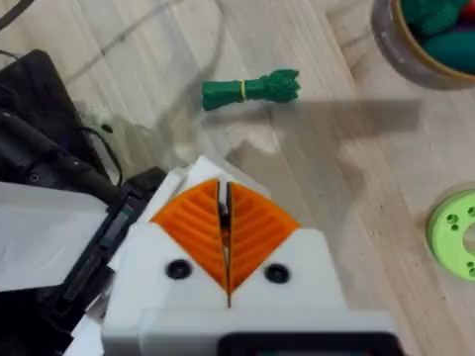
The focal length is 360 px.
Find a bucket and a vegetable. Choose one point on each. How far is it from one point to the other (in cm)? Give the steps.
Bucket: at (414, 50), depth ≈ 26.5 cm
Vegetable: at (250, 88), depth ≈ 35.4 cm
Gap in the image plane ≈ 11.2 cm
Depth gap = 35.4 − 26.5 = 8.9 cm
Straight-line distance = √(gap in the image plane² + depth gap²) = √(11.2² + 8.9²) = 14.3 cm
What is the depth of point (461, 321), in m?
0.38
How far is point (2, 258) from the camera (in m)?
0.18
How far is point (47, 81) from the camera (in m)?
0.41
